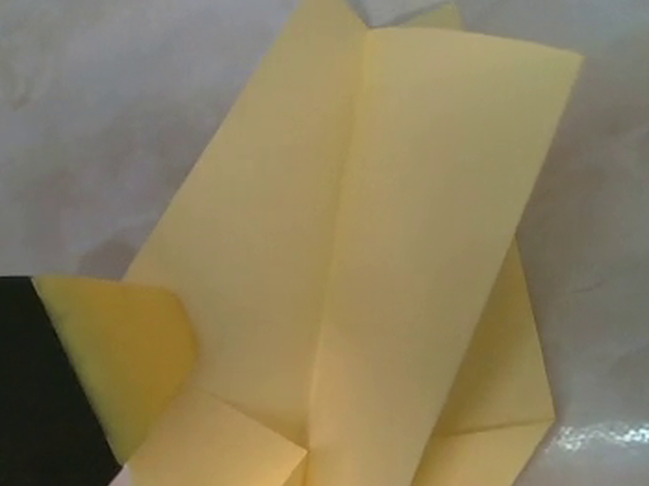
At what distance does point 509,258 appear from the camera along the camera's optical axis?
157 millimetres

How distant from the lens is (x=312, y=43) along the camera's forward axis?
0.16 metres

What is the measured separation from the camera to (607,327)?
147 millimetres

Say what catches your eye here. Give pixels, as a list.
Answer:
- flimsy paper plane (369, 366)

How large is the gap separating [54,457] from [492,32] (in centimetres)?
12.9

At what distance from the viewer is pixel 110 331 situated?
0.365 feet

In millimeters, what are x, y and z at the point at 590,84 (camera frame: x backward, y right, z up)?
(-157, 55, 33)

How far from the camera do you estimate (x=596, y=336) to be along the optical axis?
5.79 inches

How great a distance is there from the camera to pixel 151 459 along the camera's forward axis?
13.0 cm

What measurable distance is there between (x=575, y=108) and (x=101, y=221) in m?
0.13

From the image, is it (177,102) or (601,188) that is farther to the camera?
(177,102)

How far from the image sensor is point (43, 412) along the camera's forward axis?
101mm

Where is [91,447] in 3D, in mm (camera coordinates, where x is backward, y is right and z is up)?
(-104, -35, -30)

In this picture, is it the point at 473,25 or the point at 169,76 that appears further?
the point at 169,76

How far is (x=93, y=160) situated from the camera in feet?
0.72

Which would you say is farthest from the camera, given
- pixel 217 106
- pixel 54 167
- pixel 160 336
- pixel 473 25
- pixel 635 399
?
pixel 54 167

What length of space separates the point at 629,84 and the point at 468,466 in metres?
0.09

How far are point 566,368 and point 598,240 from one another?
2.7 cm
